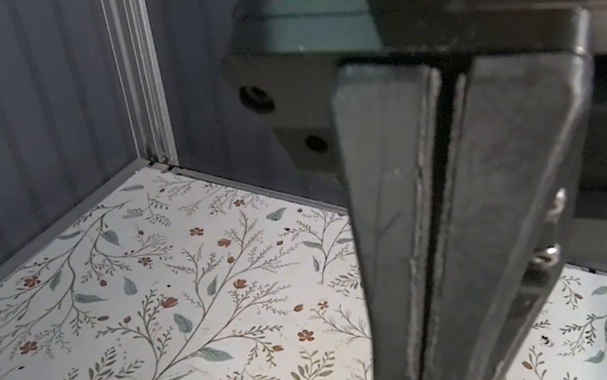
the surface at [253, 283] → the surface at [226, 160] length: 28.6cm
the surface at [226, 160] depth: 84.9cm
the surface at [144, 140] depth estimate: 86.0cm
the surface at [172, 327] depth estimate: 55.2cm
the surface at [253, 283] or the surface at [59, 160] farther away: The surface at [59, 160]
